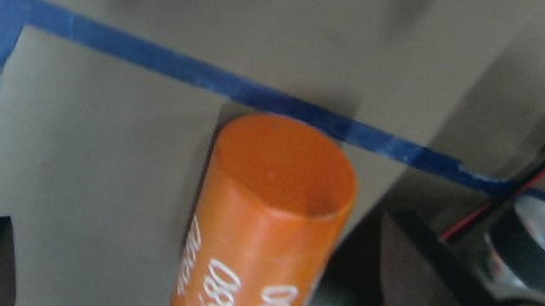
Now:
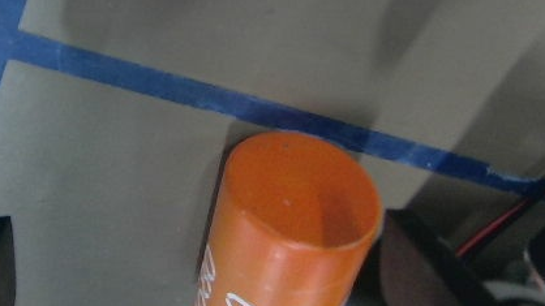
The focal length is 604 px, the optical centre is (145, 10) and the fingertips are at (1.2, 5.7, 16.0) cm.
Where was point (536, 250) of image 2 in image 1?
[497, 234]
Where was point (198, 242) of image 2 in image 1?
[185, 217]
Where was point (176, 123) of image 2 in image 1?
[173, 98]
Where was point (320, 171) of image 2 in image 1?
[304, 152]
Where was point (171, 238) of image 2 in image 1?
[160, 212]
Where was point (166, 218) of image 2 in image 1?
[157, 191]
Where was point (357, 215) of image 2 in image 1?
[336, 194]
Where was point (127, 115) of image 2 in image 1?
[128, 87]
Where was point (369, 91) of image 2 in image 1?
[353, 82]
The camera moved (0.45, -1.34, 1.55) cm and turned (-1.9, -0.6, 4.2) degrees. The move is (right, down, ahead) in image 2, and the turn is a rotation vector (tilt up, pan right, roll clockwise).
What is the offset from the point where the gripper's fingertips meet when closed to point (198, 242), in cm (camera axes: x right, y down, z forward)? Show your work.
Same point in image 1: (185, 217)
Lens distortion: small
With the camera's turn undone = (185, 217) rotated by (1.9, 0.6, -4.2) degrees = (205, 191)
Shift in y = 191 - 242 = -51 px
Pixels from centre = 191 - 10 = 181 px
Depth = (focal length · move down - pixels from centre · move ahead) / shift = (604 · (-1.34) - 181 · 1.55) / (-51) = (-809.36 - 280.55) / (-51) = -1089.91 / (-51) = 21.4 cm
Right of the camera = (x - centre x) · depth / focal length = (198 - 145) · 21.4 / 604 = 1.9 cm
Down from the camera = (y - centre y) · depth / focal length = (242 - 10) · 21.4 / 604 = 8.2 cm
Offset = (right, down, depth) - fingertips = (1.9, 8.2, 21.4) - (1.2, 5.7, 16.0) = (0.7, 2.5, 5.4) cm
Between the fingers? no
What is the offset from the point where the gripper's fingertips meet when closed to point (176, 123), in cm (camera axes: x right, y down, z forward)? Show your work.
Same point in image 1: (173, 98)
Lens distortion: small
With the camera's turn undone = (173, 98) rotated by (1.9, 0.6, -4.2) degrees = (185, 75)
Shift in y = 75 - 123 = -48 px
Pixels from centre = 75 - 10 = 65 px
Depth = (focal length · move down - pixels from centre · move ahead) / shift = (604 · (-1.34) - 65 · 1.55) / (-48) = (-809.36 - 100.75) / (-48) = -910.11 / (-48) = 19.0 cm
Right of the camera = (x - centre x) · depth / focal length = (176 - 145) · 19.0 / 604 = 1.0 cm
Down from the camera = (y - centre y) · depth / focal length = (123 - 10) · 19.0 / 604 = 3.6 cm
Offset = (right, down, depth) - fingertips = (1.0, 3.6, 19.0) - (1.2, 5.7, 16.0) = (-0.2, -2.1, 3.0) cm
Between the fingers? no
